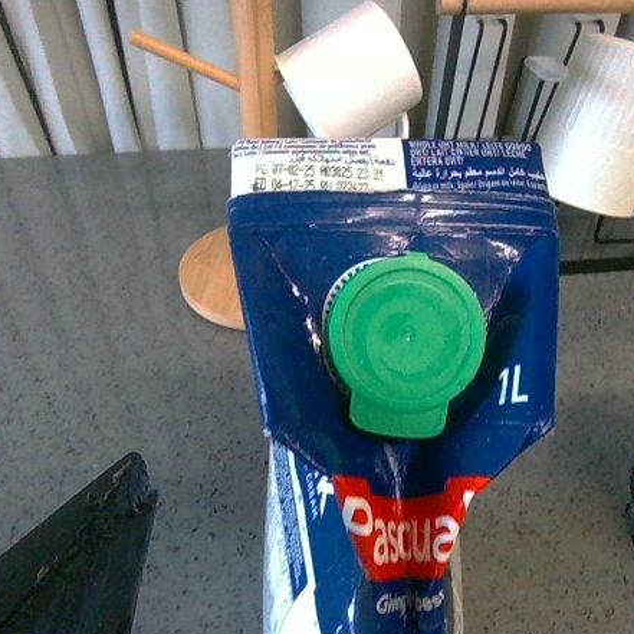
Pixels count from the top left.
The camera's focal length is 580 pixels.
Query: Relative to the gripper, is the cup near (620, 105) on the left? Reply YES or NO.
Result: NO
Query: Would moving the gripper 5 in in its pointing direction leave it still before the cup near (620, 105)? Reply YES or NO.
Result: YES
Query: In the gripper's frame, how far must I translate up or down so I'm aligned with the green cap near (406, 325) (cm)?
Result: Up: 2.0 cm.
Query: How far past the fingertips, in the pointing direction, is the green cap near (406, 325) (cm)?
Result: Roughly 1.3 cm.
